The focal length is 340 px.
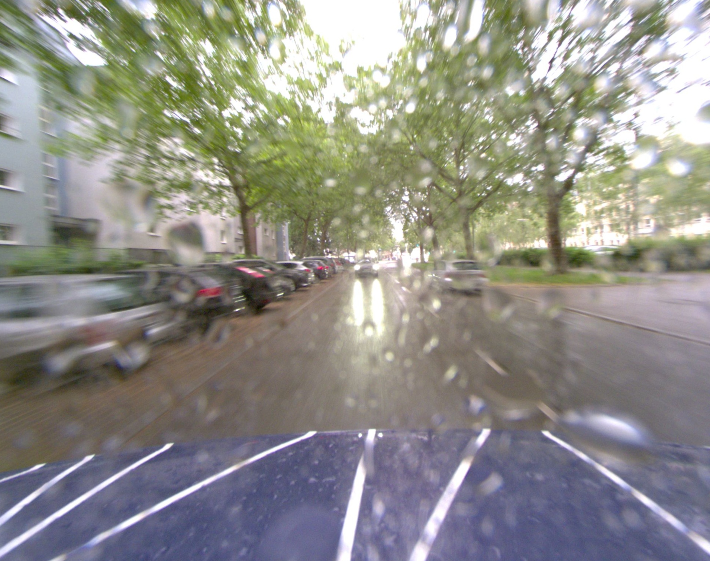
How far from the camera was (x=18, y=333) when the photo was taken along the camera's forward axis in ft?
14.3

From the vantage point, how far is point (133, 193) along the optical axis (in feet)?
79.1

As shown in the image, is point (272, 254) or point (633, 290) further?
point (272, 254)

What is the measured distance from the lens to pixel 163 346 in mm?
5545

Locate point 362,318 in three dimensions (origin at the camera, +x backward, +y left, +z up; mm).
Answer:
(-9448, -243, -1020)

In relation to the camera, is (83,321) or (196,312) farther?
(196,312)

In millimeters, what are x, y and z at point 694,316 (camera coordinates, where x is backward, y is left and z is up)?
(-7004, -7399, -788)

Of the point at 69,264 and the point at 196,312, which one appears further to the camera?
the point at 69,264

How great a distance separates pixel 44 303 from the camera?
4389 mm

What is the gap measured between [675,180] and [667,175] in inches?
175

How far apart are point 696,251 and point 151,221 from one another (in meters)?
33.8

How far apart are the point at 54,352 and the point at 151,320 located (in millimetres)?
1244

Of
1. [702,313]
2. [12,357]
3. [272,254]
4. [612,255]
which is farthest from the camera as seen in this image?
[272,254]

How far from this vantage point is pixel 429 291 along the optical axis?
1485cm

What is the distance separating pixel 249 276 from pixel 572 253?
22860 millimetres

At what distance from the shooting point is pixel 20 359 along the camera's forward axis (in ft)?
13.9

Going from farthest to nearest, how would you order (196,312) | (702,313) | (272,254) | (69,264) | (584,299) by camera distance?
1. (272,254)
2. (69,264)
3. (584,299)
4. (702,313)
5. (196,312)

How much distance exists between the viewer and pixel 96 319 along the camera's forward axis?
473cm

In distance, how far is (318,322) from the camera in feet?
29.4

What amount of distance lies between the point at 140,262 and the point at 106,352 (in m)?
19.5

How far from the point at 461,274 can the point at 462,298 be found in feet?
2.74

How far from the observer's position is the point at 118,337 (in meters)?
4.63

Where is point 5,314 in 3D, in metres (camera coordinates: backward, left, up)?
(-4.53, 4.36, -0.41)
